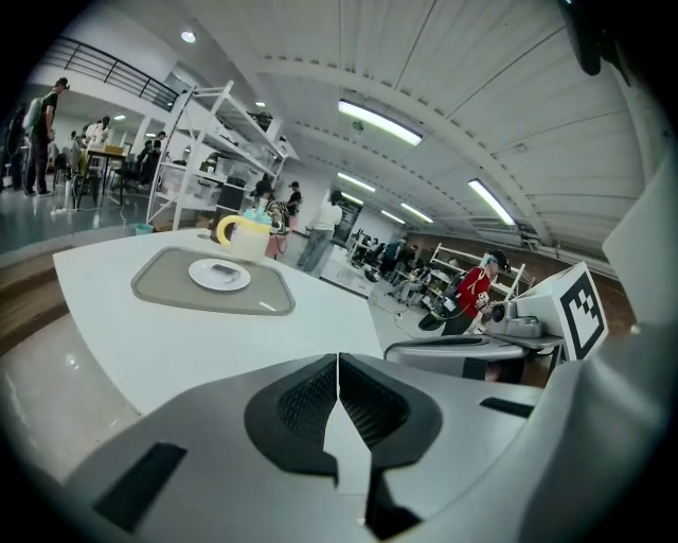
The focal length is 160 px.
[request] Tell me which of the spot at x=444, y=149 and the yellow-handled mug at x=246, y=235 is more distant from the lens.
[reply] the spot at x=444, y=149
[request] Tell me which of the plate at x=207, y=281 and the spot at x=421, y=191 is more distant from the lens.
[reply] the spot at x=421, y=191
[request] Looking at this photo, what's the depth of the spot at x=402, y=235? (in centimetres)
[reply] 475.7 cm
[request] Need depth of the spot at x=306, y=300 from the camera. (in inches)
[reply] 17.2 in
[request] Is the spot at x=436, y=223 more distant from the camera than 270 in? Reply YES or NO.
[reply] NO
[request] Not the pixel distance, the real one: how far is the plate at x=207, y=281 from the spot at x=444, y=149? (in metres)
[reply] 3.130 m
